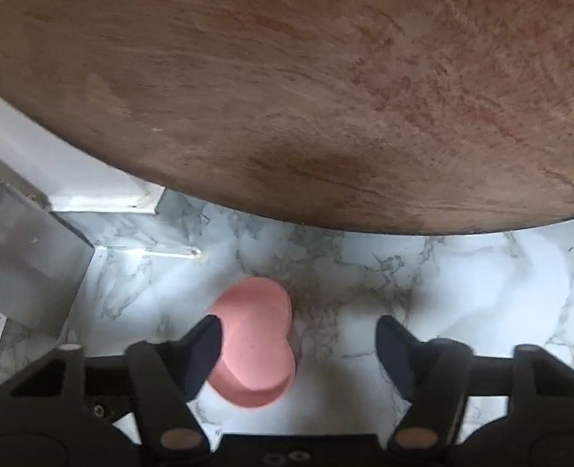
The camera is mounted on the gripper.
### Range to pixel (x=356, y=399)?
Around 0.202 m

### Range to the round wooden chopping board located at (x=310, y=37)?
Around 0.113 m

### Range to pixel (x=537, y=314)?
Around 0.184 m

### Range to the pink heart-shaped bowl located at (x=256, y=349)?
Around 0.221 m

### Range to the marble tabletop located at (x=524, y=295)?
Around 0.191 m

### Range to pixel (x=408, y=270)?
Around 0.226 m

